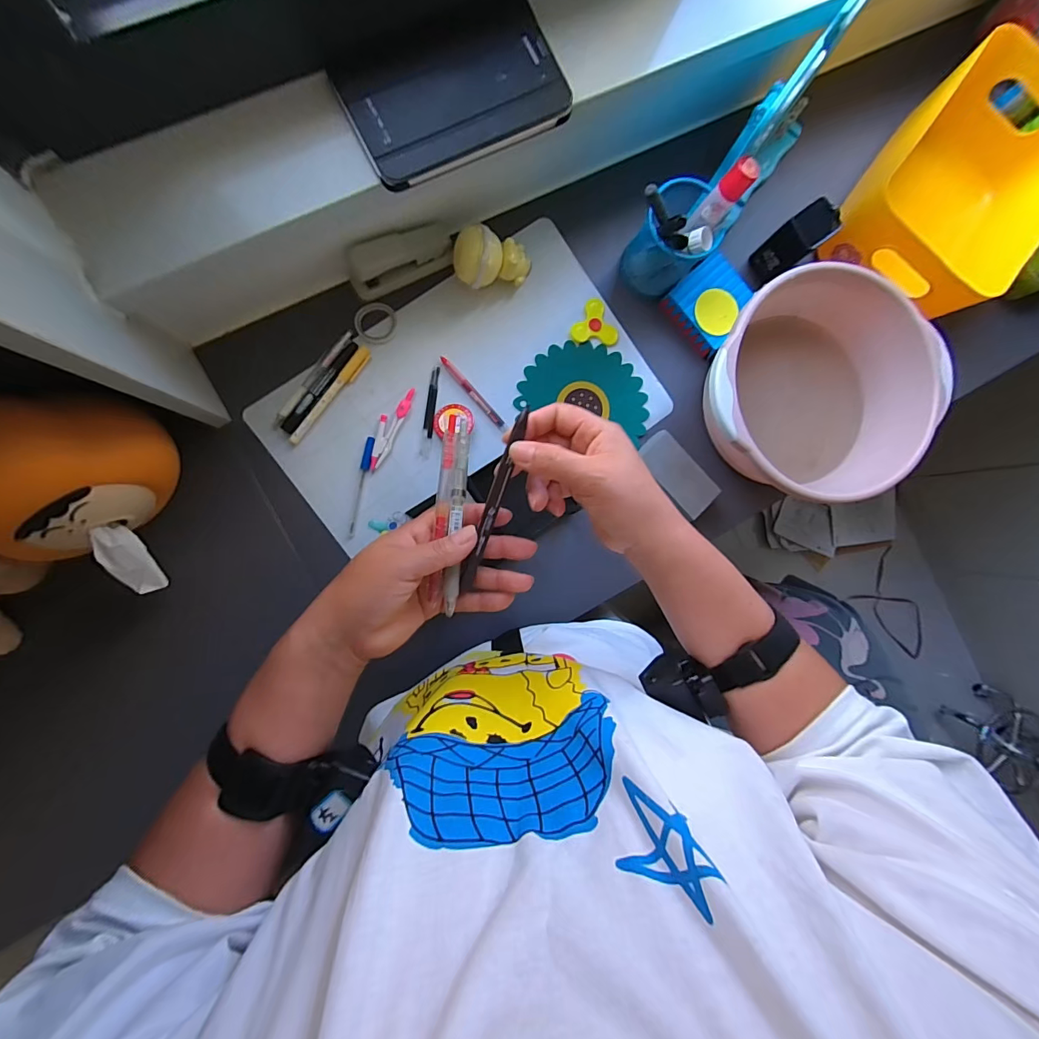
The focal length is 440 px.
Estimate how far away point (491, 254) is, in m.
0.499
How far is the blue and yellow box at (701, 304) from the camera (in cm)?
57.6
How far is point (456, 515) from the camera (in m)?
0.332
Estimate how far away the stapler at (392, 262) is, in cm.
51.4
